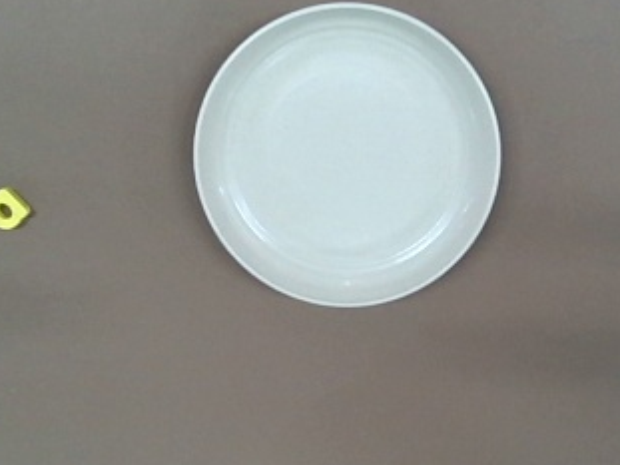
**Can you measure the spot at pixel (563, 450) to the spot at pixel (108, 28) in centimetres? Number only.**
44.4

**Can you measure the spot at pixel (120, 196) to the spot at pixel (485, 238) in centimetres? Number only.**
25.4

**Can you measure the spot at pixel (150, 6) to the spot at pixel (220, 300) in centimetres? Number only.**
20.3

